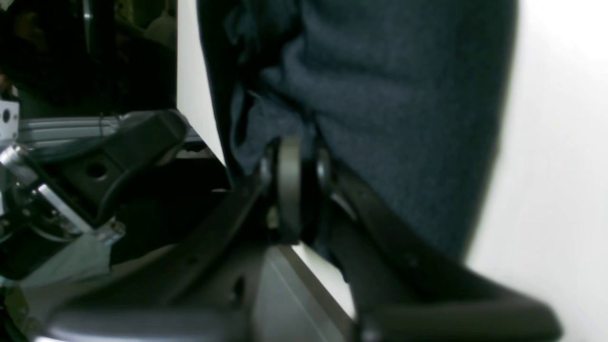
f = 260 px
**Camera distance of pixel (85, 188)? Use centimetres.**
16.7 centimetres

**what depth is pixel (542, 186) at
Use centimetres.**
12.0 centimetres

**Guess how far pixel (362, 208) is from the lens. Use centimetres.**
7.6 centimetres

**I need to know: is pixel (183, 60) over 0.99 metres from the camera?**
no

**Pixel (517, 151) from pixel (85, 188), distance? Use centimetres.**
24.9 centimetres

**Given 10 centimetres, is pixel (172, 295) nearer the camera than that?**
yes

